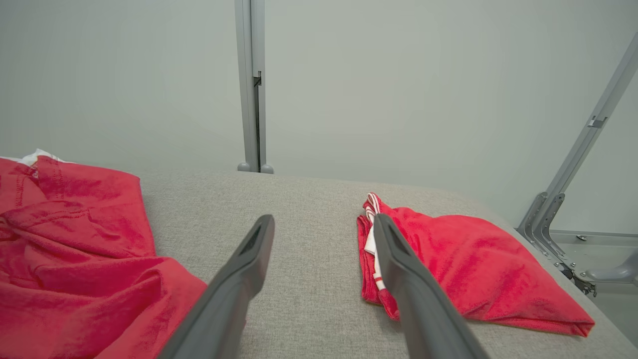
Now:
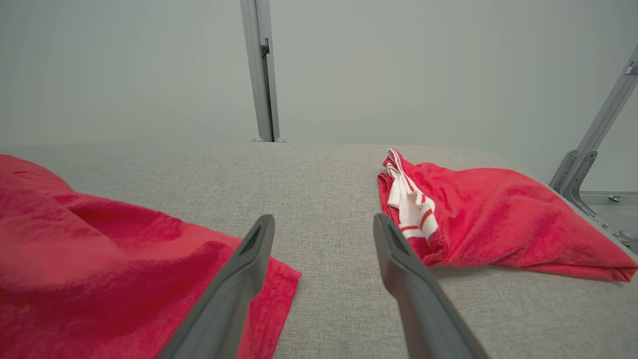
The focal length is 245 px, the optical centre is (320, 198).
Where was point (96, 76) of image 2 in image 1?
[84, 91]
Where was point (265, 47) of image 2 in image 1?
[257, 78]
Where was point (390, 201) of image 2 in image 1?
[366, 247]
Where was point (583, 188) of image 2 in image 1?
[552, 227]
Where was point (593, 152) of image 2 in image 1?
[561, 195]
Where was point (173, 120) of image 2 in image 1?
[159, 140]
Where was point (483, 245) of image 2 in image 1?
[451, 299]
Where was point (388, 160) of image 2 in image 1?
[367, 204]
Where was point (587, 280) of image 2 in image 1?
[548, 334]
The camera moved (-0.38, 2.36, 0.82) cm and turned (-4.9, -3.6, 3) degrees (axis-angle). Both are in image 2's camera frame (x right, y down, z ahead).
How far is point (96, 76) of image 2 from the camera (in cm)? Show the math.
Same point in image 1: (84, 91)
Lens distortion: too large to triangulate
Depth ≈ 67.8 cm
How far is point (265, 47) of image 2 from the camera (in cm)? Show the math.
Same point in image 1: (257, 78)
Lens distortion: small
Corrected for the turn = (257, 78) rotated by (4.9, 3.6, -3) degrees = (264, 56)
Shift in y = 56 − 47 = 9 px, too small to triangulate
Depth ≈ 64.6 cm
